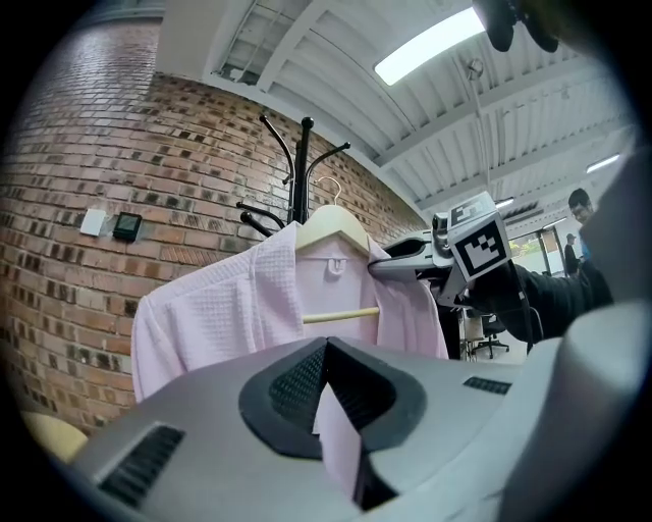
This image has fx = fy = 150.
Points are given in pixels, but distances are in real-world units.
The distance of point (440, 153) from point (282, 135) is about 225 centimeters.
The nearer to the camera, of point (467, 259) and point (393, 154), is point (467, 259).
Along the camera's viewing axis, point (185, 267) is 40 centimeters out.
